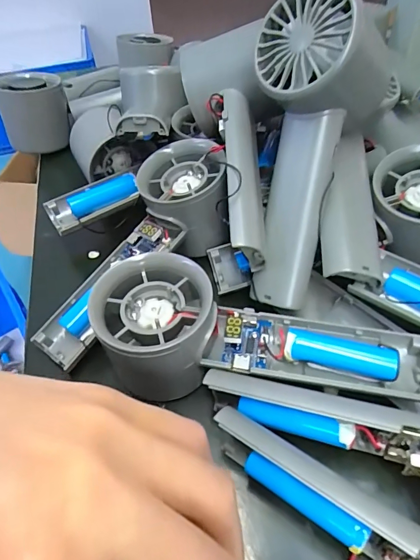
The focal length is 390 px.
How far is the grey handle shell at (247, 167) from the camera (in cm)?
21.7
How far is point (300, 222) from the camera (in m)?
0.20
